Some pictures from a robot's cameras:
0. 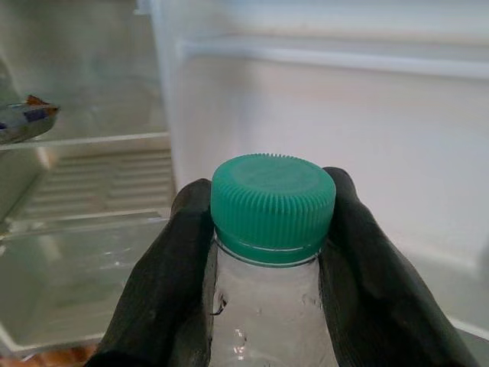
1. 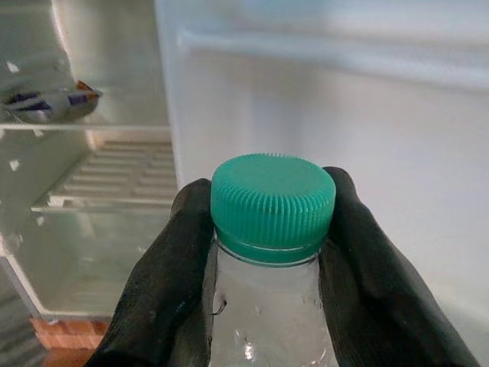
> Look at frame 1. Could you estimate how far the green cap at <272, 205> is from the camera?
About 65 millimetres.
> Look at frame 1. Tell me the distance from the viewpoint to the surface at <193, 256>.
62 millimetres.
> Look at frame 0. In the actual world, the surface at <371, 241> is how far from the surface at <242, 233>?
Looks like 27 millimetres.
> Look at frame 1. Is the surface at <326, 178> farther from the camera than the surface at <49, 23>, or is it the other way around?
The surface at <49, 23> lies farther out.
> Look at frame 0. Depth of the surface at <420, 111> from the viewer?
Somewhere near 207 millimetres.
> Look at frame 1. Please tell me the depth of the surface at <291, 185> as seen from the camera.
Estimated at 71 millimetres.
